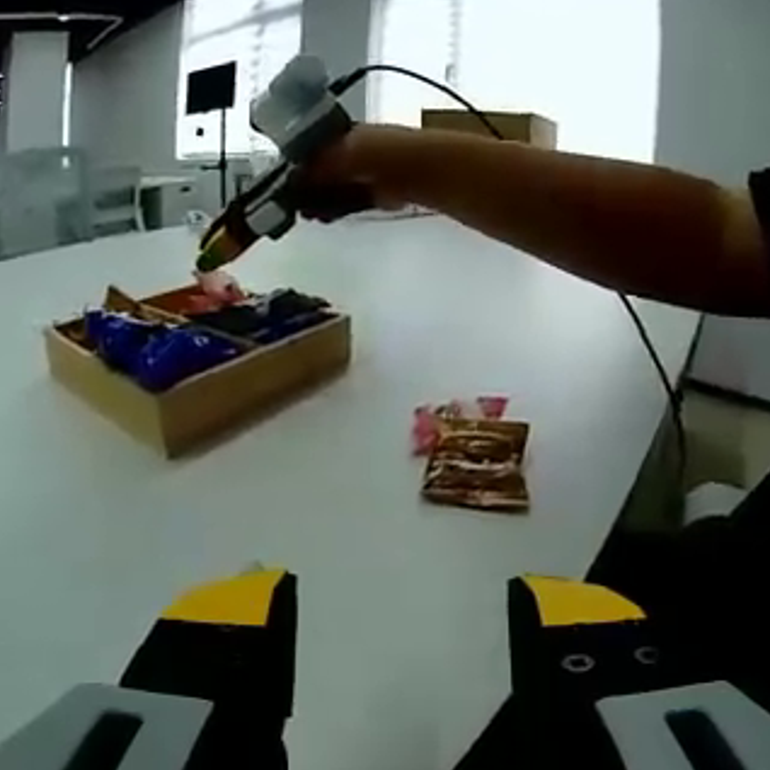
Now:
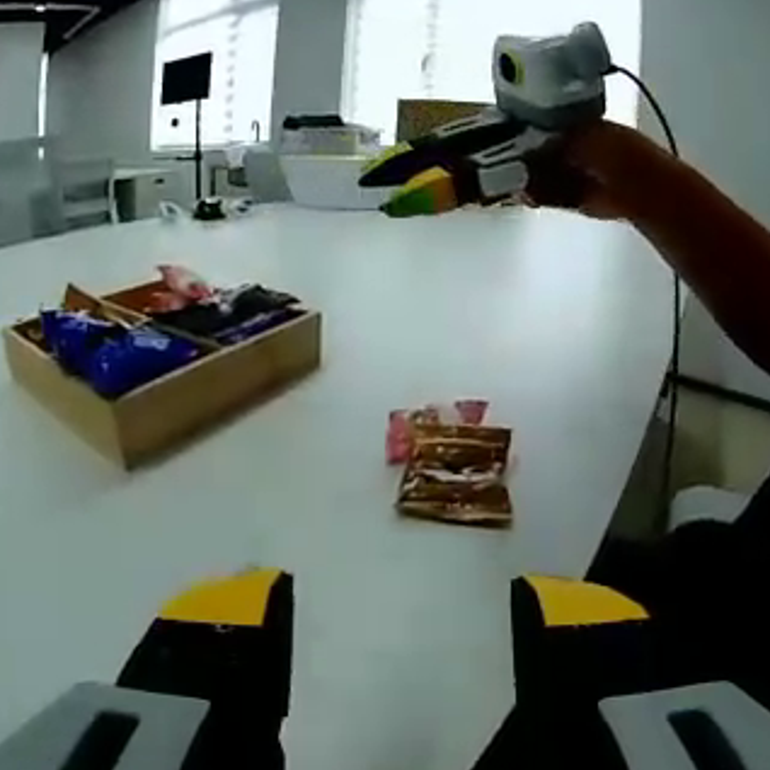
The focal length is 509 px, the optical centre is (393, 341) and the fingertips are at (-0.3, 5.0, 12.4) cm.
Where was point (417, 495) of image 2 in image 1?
[441, 482]
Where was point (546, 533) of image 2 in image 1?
[558, 520]
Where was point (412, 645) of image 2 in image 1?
[423, 633]
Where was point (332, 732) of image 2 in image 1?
[339, 724]
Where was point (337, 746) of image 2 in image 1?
[343, 739]
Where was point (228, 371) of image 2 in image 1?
[265, 368]
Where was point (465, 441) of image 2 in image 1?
[486, 434]
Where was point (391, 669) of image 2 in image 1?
[401, 658]
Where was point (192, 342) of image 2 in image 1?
[229, 341]
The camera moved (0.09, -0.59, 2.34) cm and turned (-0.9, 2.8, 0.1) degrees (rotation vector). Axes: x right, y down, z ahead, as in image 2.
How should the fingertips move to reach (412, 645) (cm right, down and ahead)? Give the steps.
Match in image 1: (423, 633)
Lens distortion: too large to triangulate
Depth by eye ≈ 18.1 cm
Right of the camera ≈ 0.8 cm
Down from the camera ≈ 12.4 cm
From the fingertips = (right, down, depth) - fingertips = (0.8, 12.4, 18.1) - (-0.3, 5.0, 12.4) = (1.1, 7.4, 5.7) cm
Between the fingers? no
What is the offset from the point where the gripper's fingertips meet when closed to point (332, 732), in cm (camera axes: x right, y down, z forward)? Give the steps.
Match in image 1: (339, 724)
Lens distortion: too large to triangulate
Depth by eye ≈ 14.0 cm
Right of the camera ≈ -2.2 cm
Down from the camera ≈ 13.9 cm
From the fingertips = (right, down, depth) - fingertips = (-2.2, 13.9, 14.0) - (-0.3, 5.0, 12.4) = (-1.9, 8.9, 1.6) cm
Between the fingers? no
